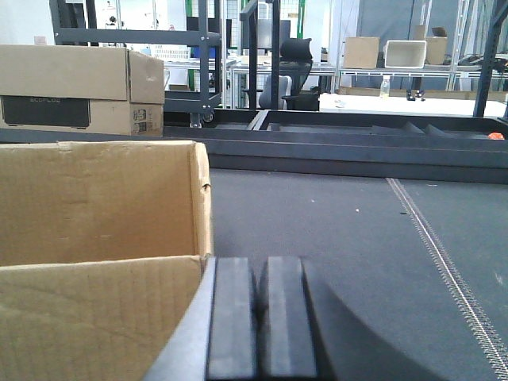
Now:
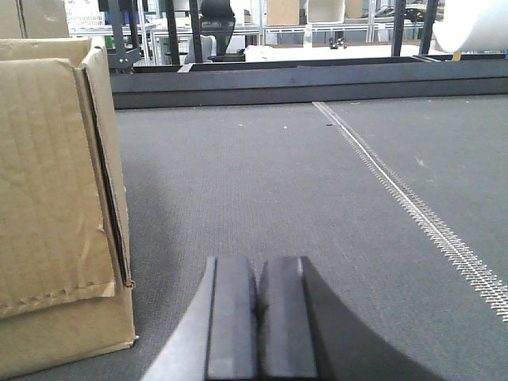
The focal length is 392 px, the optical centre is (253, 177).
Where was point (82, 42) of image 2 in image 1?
[187, 146]
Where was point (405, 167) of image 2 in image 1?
[482, 283]
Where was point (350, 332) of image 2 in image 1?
on the gripper
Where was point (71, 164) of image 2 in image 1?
hidden
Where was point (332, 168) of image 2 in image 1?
[404, 274]
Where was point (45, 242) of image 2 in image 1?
out of view
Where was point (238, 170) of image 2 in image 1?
[309, 262]
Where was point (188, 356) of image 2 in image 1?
on the gripper
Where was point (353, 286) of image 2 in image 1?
out of view
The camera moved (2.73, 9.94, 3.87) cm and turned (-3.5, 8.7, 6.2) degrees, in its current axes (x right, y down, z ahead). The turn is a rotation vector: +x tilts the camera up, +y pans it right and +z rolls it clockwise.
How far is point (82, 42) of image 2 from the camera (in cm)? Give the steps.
In image 1: (187, 146)
Lens distortion: small
With the camera's turn undone = (187, 146) rotated by (3.5, -8.7, -6.2) degrees = (119, 131)
Shift in y = 131 - 42 = 89 px
Pixels from centre = 131 - 177 = -46 px
Depth = (focal length * move down - pixels from centre * move ahead) / shift = (392 * 9.94 - (-46) * 3.87) / 89 = (3896.48 - (-178.02)) / 89 = 4074.5 / 89 = 45.8 cm
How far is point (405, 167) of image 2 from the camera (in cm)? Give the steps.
In image 1: (482, 283)
Lens distortion: small
With the camera's turn undone = (482, 283) rotated by (3.5, -8.7, -6.2) degrees = (414, 231)
Shift in y = 231 - 167 = 64 px
Pixels from centre = 231 - 177 = 54 px
Depth = (focal length * move down - pixels from centre * move ahead) / shift = (392 * 9.94 - 54 * 3.87) / 64 = (3896.48 - 208.98) / 64 = 3687.5 / 64 = 57.6 cm
